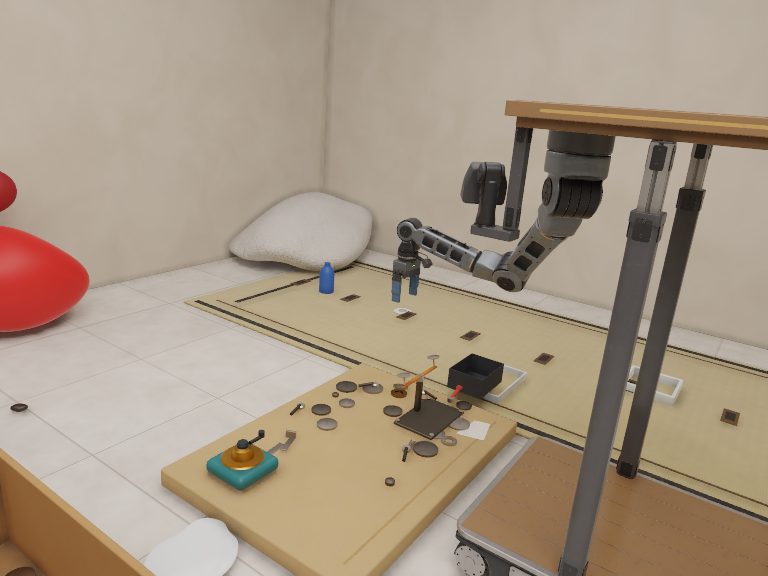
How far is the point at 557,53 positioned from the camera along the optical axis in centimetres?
345.9

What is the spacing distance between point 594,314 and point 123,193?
2.848m

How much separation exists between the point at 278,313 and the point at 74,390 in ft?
3.638

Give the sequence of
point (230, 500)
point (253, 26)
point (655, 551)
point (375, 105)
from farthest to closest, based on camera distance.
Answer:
point (375, 105) → point (253, 26) → point (230, 500) → point (655, 551)

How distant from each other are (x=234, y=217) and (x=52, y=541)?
2947 mm

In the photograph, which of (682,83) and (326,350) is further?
(682,83)

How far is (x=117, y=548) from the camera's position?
114.4 centimetres

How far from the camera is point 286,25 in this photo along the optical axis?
4.018m

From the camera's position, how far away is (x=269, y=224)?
3804 millimetres

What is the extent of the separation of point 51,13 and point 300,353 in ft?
6.663

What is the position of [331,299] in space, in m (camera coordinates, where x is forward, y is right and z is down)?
(3.392, -0.305, 0.067)

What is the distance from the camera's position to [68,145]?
3.020 meters

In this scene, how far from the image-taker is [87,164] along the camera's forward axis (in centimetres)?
312.4

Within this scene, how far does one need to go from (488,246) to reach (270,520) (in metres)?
2.786

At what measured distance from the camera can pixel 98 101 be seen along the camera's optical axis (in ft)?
10.146

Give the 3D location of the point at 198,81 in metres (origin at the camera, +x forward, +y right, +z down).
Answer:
(3.558, -1.131, -1.259)

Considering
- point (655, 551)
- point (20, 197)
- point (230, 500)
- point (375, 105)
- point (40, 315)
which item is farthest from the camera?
point (375, 105)

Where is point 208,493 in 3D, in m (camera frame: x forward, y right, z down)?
(1.646, -0.495, 0.580)

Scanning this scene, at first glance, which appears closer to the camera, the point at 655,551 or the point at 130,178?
the point at 655,551

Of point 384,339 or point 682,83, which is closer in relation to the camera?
point 384,339

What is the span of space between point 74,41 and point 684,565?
10.928ft

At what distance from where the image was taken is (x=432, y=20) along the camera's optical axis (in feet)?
12.698

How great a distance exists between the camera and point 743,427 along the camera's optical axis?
7.588 ft
